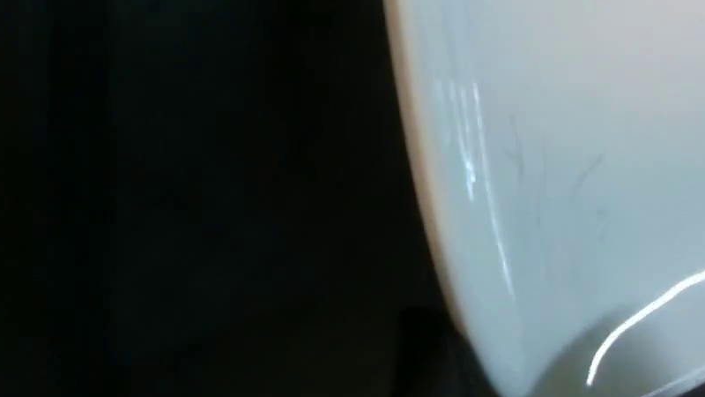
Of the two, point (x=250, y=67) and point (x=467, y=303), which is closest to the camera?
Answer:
Point (x=250, y=67).
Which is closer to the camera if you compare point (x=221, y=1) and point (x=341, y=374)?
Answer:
Point (x=221, y=1).
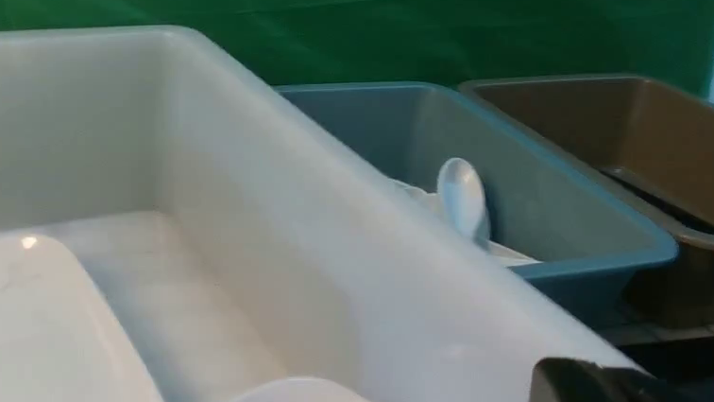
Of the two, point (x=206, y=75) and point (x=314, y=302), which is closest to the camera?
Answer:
Point (x=314, y=302).
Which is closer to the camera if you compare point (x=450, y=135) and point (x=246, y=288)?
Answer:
Point (x=246, y=288).
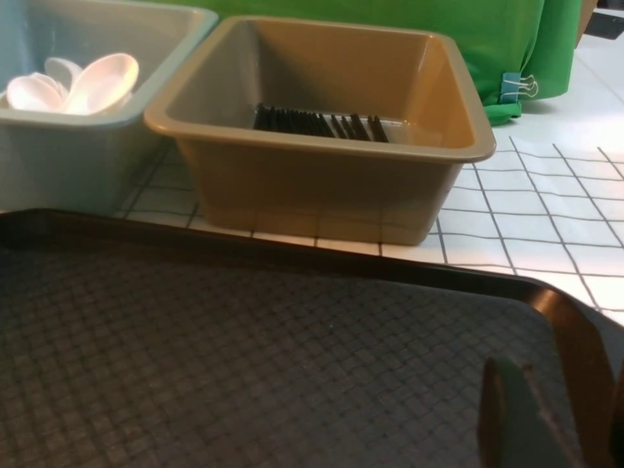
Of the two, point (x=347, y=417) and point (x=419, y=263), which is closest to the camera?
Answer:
Point (x=347, y=417).
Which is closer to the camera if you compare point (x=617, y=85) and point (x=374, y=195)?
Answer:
Point (x=374, y=195).
